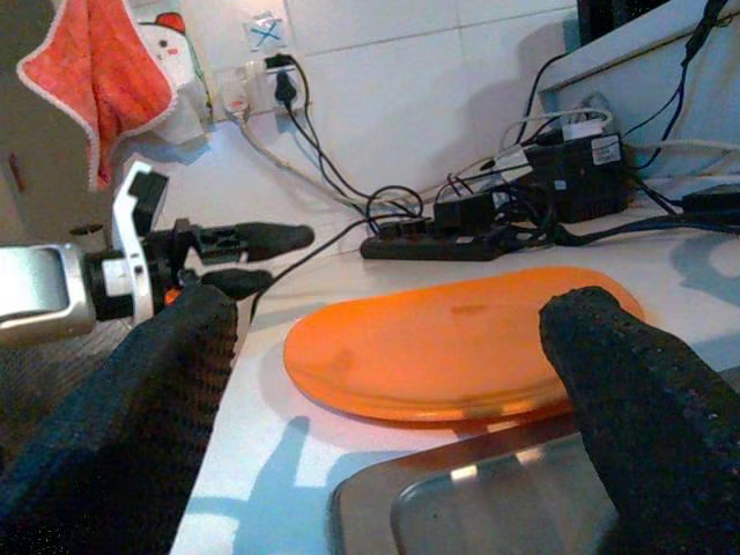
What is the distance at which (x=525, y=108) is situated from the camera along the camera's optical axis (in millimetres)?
806

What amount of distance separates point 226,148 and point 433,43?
0.383m

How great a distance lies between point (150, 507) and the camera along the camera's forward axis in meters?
0.066

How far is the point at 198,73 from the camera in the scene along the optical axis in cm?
69.3

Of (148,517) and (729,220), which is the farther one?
(729,220)

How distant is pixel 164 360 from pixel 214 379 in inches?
0.71

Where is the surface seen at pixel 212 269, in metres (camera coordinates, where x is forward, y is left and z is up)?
(0.337, 0.116, 0.001)

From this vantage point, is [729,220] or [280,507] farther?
[729,220]

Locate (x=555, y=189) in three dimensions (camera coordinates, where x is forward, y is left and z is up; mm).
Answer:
(634, -252, 113)

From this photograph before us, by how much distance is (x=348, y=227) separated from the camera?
31.58 inches

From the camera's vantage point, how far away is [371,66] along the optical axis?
75.6 cm

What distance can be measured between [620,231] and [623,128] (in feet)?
0.872

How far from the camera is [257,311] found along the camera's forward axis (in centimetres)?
54.3

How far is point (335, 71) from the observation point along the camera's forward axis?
29.43 inches

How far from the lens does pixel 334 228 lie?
80.0 centimetres

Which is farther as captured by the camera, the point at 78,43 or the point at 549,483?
the point at 78,43

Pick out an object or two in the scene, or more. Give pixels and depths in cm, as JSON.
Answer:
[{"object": "red cloth", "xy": [109, 68], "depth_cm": 63.4}]

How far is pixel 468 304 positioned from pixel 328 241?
46.8 centimetres
